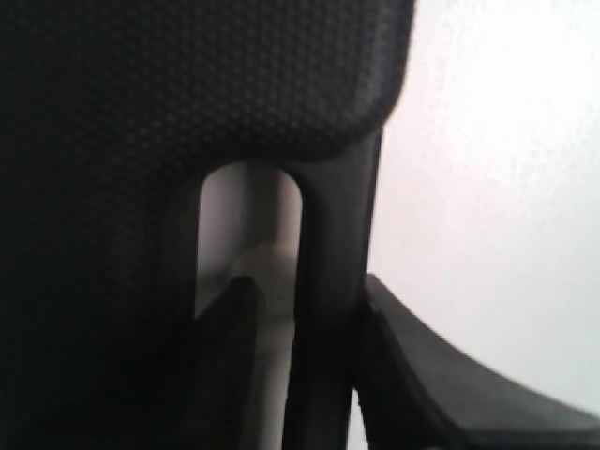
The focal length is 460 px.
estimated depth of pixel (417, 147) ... 13 centimeters.
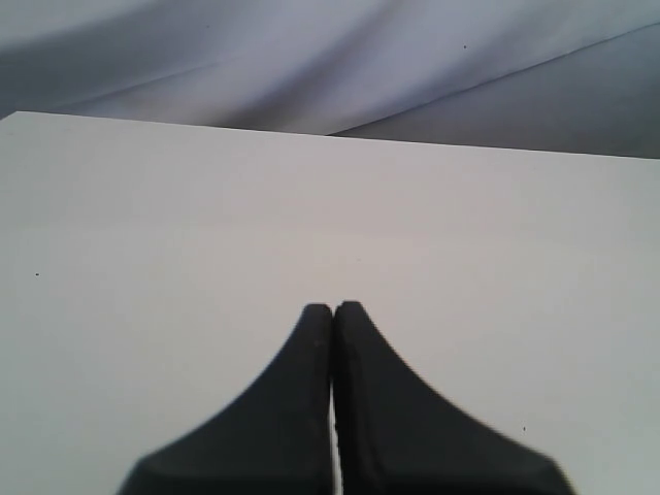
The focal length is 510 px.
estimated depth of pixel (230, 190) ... 56 centimeters.
